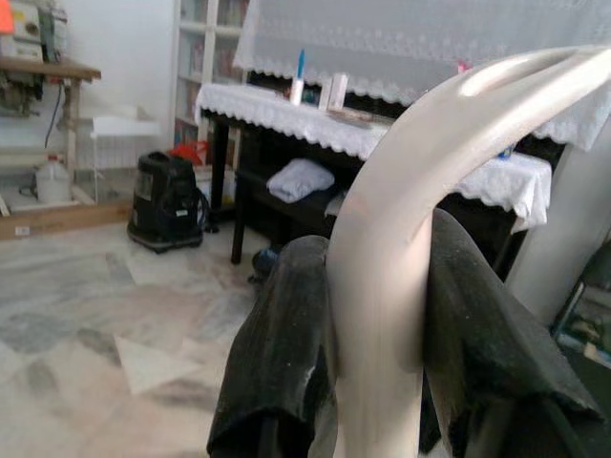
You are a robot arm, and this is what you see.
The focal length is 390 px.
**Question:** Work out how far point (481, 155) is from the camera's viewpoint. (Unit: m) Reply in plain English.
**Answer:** Its depth is about 0.063 m.

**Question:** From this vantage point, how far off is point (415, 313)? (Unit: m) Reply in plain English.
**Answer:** Maybe 0.072 m.

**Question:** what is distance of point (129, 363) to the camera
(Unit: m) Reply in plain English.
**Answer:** Around 1.030 m.

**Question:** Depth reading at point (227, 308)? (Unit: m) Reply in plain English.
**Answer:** About 1.317 m from the camera.

